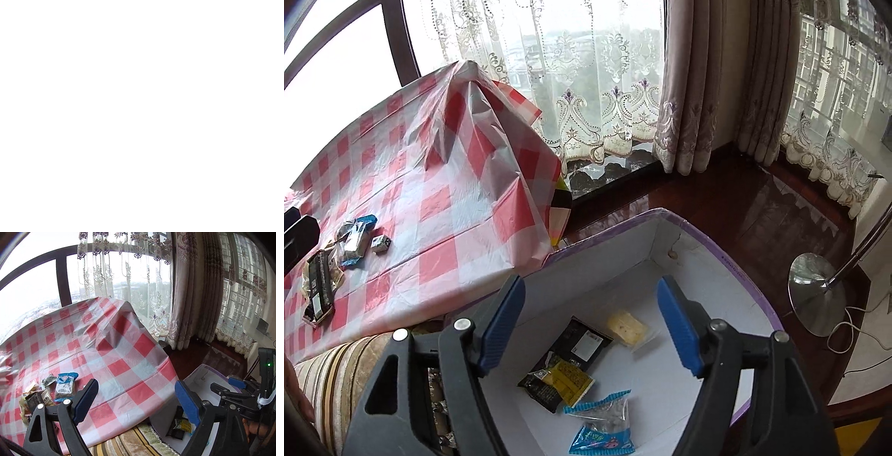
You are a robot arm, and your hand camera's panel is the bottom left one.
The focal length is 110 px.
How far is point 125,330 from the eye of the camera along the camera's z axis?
1.209 feet

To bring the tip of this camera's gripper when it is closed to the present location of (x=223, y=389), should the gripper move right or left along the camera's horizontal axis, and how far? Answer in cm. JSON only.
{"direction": "right", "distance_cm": 15.8}

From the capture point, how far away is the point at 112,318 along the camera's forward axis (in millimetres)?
367

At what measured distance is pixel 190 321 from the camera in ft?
3.350

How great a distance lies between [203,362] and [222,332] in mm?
615

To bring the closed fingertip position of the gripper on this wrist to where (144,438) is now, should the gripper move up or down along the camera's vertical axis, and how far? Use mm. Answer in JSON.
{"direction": "down", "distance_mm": 135}

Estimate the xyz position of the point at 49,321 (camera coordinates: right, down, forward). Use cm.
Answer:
(-47.2, -16.0, 41.8)

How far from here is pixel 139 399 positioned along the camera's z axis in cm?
24.2

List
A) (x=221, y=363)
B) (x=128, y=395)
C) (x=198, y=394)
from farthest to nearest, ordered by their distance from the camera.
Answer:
(x=221, y=363), (x=198, y=394), (x=128, y=395)

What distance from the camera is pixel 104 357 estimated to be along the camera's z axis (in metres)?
0.362

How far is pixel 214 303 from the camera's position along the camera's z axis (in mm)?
1008

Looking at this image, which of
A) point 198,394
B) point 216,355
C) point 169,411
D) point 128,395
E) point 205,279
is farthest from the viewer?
point 216,355

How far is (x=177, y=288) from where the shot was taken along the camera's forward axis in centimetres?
83.1

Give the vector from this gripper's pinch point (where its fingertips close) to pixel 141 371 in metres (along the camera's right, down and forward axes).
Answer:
(0.018, 0.024, 0.183)

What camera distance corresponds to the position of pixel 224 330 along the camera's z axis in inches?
46.70

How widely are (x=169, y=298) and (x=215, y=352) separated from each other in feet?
3.952

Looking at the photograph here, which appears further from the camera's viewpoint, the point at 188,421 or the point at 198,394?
the point at 198,394

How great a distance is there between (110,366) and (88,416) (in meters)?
0.171

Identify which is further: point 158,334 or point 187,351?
point 187,351

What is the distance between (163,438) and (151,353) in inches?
11.36

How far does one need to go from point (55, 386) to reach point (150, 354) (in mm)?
328

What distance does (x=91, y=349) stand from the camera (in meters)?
0.400

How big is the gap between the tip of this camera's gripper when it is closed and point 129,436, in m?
0.136

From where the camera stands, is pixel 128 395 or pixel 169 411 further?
pixel 169 411

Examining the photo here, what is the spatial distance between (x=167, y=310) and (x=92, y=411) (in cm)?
120.2

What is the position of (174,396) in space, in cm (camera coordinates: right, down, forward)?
(10.0, 11.9, 25.2)

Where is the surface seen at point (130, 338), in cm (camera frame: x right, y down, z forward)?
(-2.0, -4.4, 35.8)
